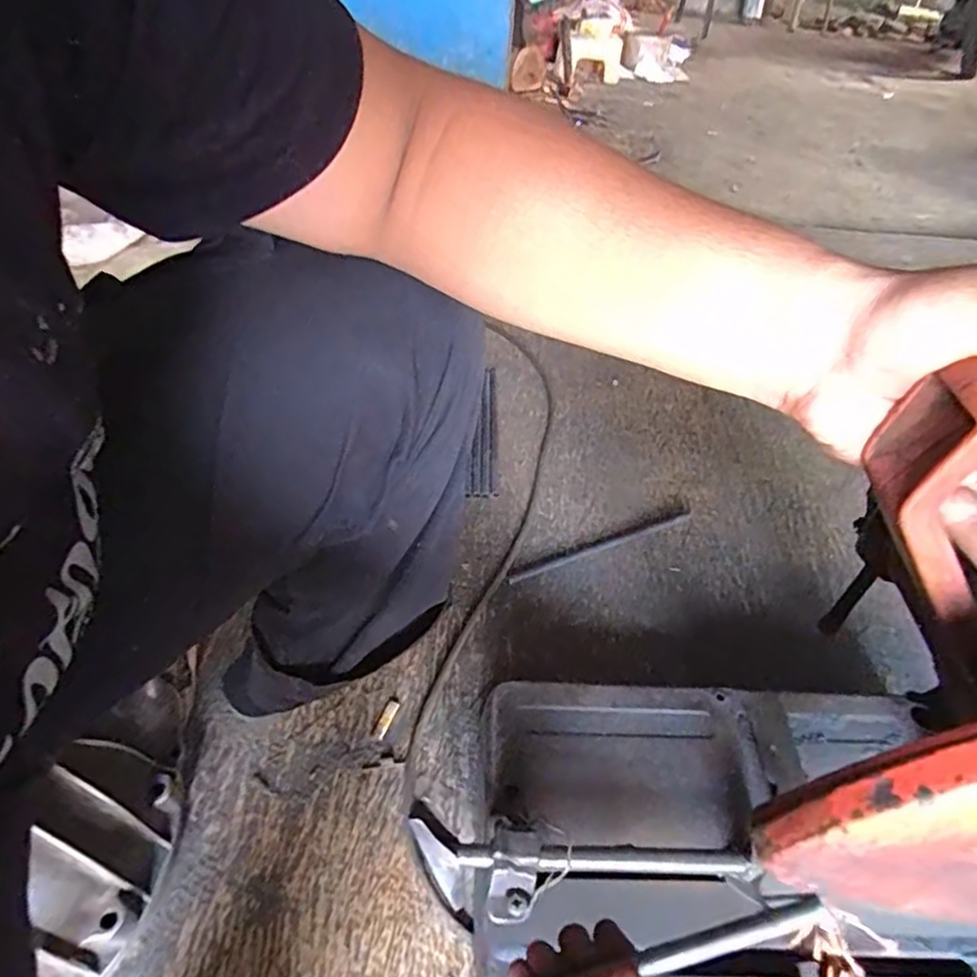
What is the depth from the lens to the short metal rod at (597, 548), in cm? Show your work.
Edge pixels: (507, 579), (690, 513)
True size parallel to the image plane ≈ 24.9 cm
Size in the image = √((690 − 507)² + (579 − 513)²) = 195 px
Focal length ≈ 630 px
Depth = focal length × true size ÷ size in the image = 630 × 24.9 ÷ 195 = 80.4 cm
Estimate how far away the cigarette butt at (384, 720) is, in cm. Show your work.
Edge pixels: (396, 698), (374, 741)
True size parallel to the image plane ≈ 4.8 cm
Size in the image = √((396 − 374)² + (741 − 698)²) = 48 px
Depth = focal length × true size ÷ size in the image = 630 × 4.8 ÷ 48 = 63.0 cm
